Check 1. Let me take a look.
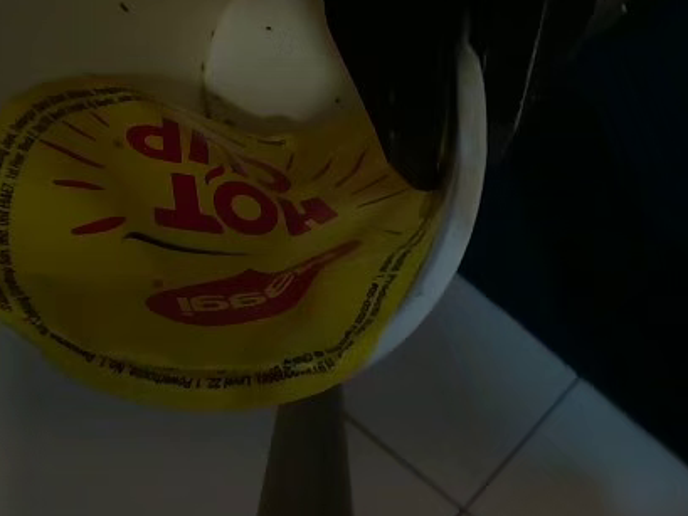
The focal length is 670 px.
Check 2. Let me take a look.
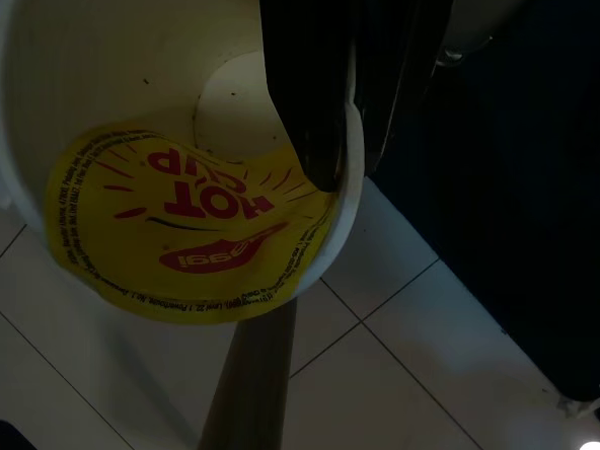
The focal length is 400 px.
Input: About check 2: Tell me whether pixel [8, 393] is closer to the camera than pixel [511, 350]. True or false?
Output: false
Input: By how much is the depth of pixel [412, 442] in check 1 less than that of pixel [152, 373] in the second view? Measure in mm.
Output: 159 millimetres
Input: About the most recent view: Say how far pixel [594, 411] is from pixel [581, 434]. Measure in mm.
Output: approximately 48 millimetres
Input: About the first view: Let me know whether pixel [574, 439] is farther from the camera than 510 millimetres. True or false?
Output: true
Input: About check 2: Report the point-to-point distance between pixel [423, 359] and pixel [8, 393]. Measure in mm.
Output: approximately 916 millimetres
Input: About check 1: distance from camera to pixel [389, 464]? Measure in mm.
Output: approximately 690 millimetres
